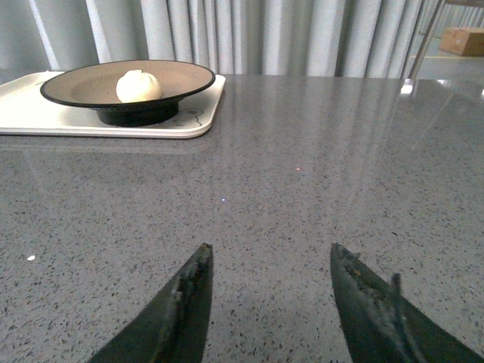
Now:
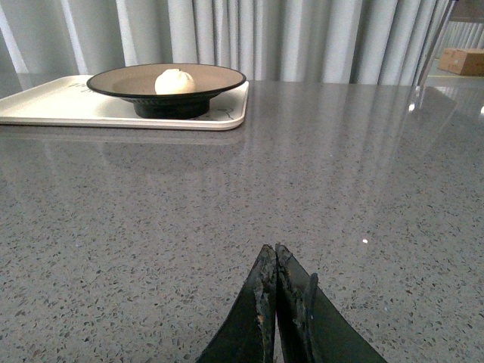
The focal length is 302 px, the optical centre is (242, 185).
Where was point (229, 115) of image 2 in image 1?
[198, 119]
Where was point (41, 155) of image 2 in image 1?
out of view
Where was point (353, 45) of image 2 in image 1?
[338, 36]
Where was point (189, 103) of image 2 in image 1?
[153, 108]
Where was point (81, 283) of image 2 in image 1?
out of view
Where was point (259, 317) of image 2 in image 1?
on the gripper
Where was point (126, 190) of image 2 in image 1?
[67, 218]
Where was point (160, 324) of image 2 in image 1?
out of view
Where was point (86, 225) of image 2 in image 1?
[11, 265]
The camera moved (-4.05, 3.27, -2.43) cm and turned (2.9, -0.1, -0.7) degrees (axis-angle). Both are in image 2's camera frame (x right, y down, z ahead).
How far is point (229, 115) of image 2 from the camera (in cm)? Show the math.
Same point in image 1: (198, 119)
Lens distortion: small
Corrected for the turn = (198, 119) rotated by (-2.9, 0.1, 0.7) degrees = (200, 134)
Shift in x = 200 − 229 = -29 px
Pixels from centre = 200 − 242 = -42 px
Depth = (focal length × move right − pixels from centre × move ahead) / shift = (302 × (-4.05) − (-42) × (-2.43)) / (-29) = (-1223.1 − 102.06) / (-29) = -1325.16 / (-29) = 45.7 cm
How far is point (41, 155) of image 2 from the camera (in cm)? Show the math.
Same point in image 1: out of view, so can't triangulate
Depth ≈ 33.1 cm
